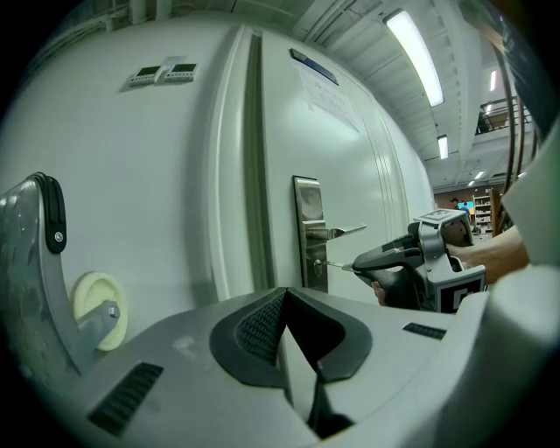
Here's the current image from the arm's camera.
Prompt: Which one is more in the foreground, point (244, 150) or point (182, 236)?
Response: Point (182, 236)

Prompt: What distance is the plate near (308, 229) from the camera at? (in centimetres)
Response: 26.8 cm

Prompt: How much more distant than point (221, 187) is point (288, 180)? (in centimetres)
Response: 4.8 cm

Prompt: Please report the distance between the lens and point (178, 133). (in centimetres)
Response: 19.2 cm

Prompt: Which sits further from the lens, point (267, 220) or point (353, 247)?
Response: Point (353, 247)

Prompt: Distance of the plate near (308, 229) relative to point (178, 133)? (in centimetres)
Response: 33.5 cm

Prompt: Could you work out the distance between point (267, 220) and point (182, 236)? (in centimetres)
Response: 15.4 cm

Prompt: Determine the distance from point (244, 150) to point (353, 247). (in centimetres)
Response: 38.2 cm

